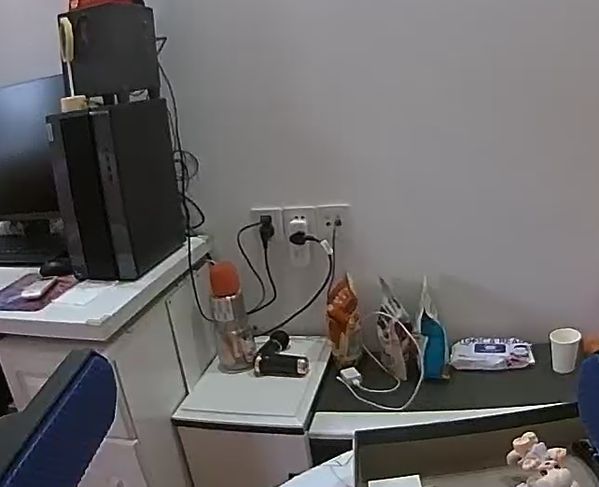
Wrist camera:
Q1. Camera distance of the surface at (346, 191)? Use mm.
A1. 1367 millimeters

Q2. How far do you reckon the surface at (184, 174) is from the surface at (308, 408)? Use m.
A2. 0.666 meters

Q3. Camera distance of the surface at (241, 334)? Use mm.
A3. 1358 millimeters

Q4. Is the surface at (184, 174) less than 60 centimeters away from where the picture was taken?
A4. no

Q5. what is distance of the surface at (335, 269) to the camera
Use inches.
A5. 55.9 inches

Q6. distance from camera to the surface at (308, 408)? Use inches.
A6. 46.9 inches

